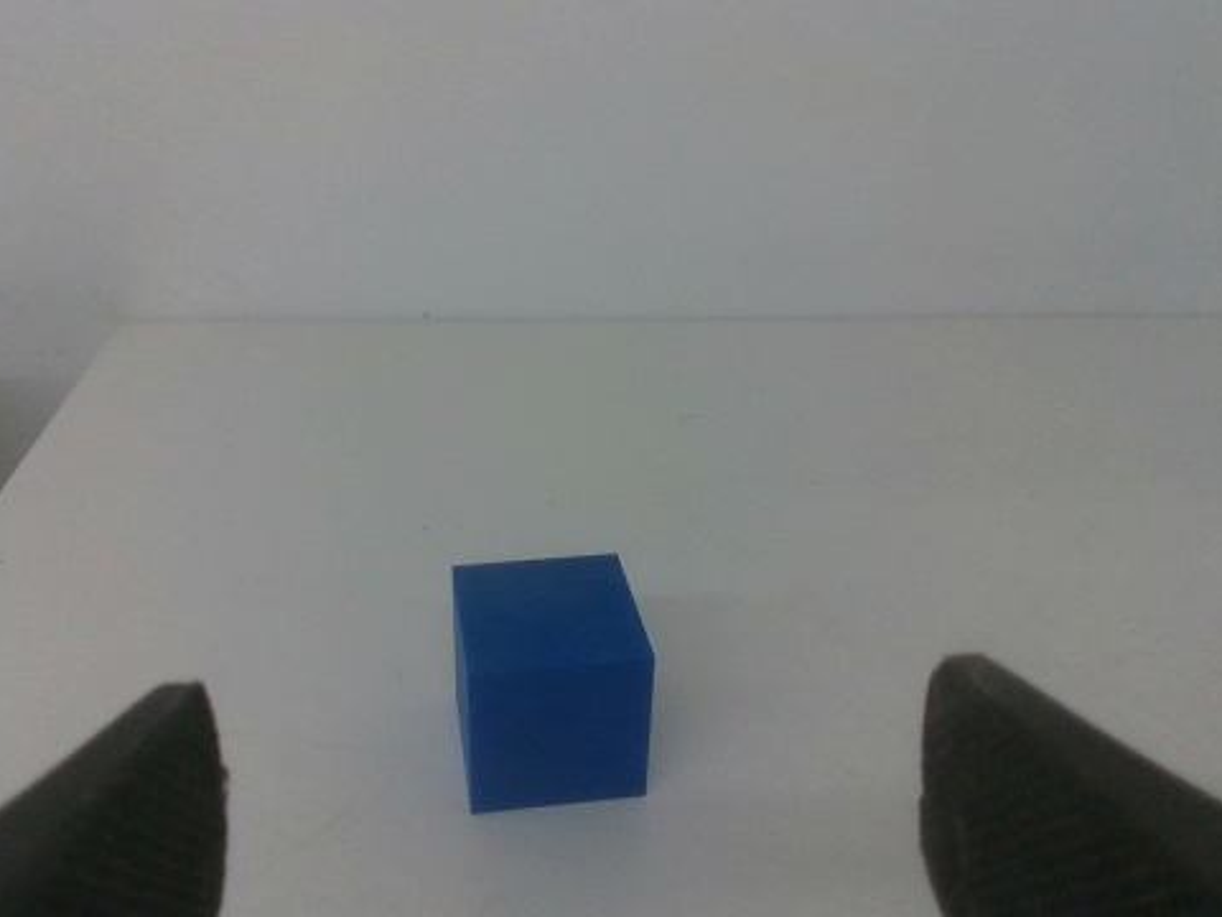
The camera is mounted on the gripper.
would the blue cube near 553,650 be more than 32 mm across Yes
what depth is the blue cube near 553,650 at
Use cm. 31.1 cm
